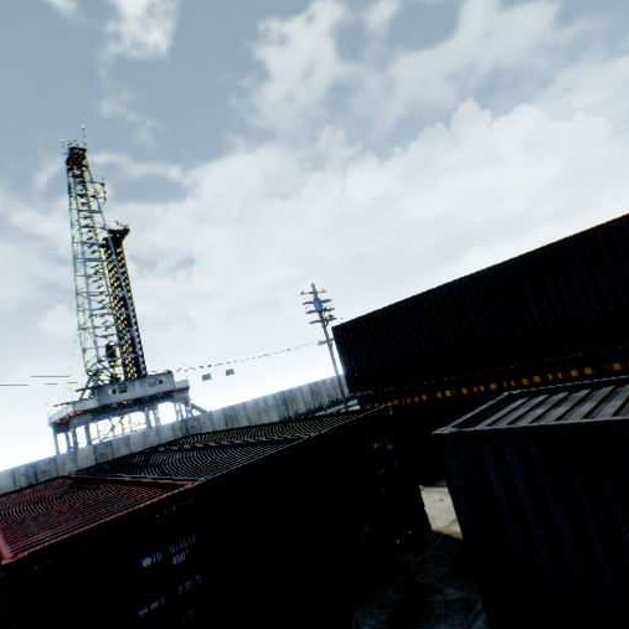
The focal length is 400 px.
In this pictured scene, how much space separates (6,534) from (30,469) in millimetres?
25233

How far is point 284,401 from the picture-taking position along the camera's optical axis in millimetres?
41930

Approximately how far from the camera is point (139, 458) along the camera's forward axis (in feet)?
47.9

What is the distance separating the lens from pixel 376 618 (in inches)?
269

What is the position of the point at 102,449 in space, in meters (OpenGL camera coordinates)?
(-16.20, -10.51, -29.92)

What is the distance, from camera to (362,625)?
6.73m

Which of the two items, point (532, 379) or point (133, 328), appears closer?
point (532, 379)

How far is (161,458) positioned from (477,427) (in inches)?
409

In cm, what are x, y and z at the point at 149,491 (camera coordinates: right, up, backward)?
(-311, -338, -740)

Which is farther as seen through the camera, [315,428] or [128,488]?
[315,428]

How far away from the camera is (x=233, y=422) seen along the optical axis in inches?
1477

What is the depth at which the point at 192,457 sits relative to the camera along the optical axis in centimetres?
1086

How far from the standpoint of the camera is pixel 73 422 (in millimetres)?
33387

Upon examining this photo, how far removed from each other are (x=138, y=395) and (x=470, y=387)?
3223 cm

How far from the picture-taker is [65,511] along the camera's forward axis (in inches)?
302

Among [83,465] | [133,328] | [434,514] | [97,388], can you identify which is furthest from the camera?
[133,328]

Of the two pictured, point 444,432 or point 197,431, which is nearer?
point 444,432

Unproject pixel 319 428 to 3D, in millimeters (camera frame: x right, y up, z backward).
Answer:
(100, -2920, -9943)

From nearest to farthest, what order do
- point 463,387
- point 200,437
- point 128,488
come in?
1. point 128,488
2. point 463,387
3. point 200,437

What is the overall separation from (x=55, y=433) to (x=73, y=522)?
136ft

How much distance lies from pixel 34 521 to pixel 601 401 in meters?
9.84

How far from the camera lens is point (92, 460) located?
29.3 metres

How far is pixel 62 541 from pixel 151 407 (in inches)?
1786
